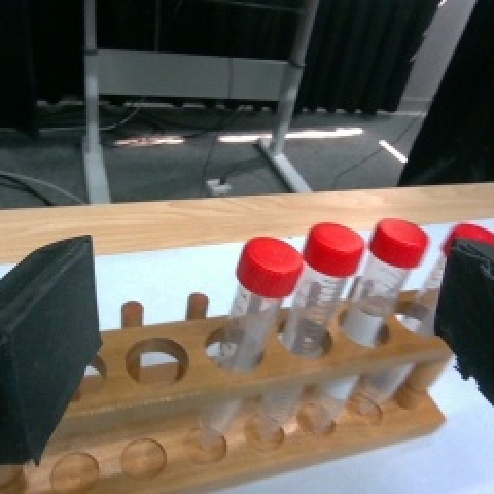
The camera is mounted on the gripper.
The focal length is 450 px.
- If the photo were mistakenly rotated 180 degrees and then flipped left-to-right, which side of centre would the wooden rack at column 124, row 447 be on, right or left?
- Left
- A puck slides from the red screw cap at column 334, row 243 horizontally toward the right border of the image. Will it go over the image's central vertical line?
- No
